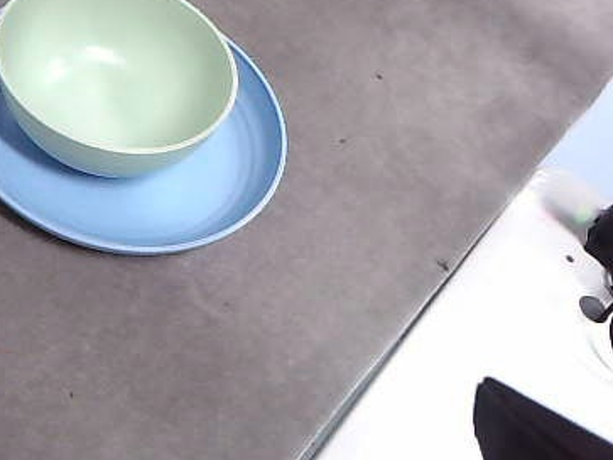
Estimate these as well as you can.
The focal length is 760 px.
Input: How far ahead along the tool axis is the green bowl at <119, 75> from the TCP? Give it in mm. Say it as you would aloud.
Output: Three hundred eighty-five millimetres.
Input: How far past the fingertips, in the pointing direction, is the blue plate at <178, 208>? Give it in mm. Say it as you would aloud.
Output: Three hundred seventeen millimetres.
